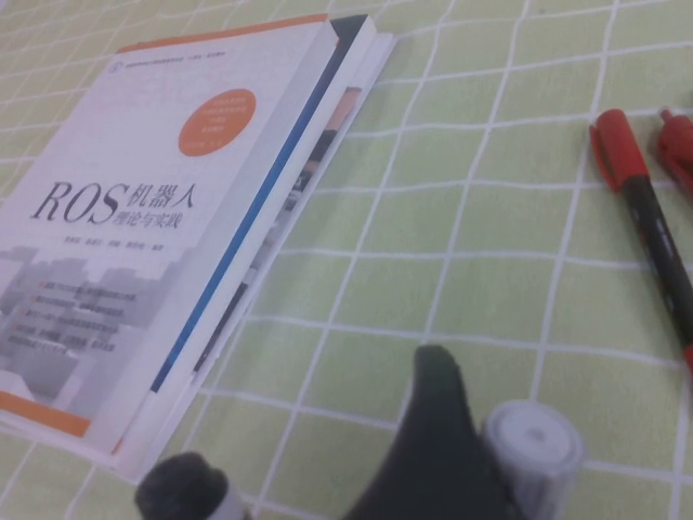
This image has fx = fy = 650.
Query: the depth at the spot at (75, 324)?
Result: roughly 31.4 cm
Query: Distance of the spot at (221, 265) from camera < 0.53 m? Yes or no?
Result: yes
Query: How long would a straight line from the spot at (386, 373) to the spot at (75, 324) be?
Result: roughly 15.3 cm
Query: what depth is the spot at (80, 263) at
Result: roughly 34.2 cm
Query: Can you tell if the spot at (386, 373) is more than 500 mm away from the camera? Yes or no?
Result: no
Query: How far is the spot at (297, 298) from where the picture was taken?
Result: roughly 31.1 cm
